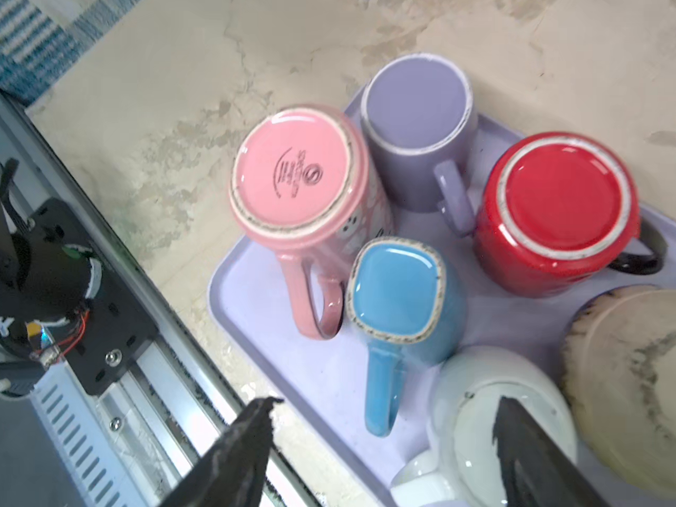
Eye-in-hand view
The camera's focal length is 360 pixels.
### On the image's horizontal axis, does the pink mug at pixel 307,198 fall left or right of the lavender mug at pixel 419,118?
Left.

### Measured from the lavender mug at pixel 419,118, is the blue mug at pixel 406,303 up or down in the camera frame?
Down.

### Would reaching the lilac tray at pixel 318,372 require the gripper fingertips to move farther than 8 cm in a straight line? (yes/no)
Yes.

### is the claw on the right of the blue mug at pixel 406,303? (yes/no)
No.

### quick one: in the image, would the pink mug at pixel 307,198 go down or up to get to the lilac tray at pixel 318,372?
Down.

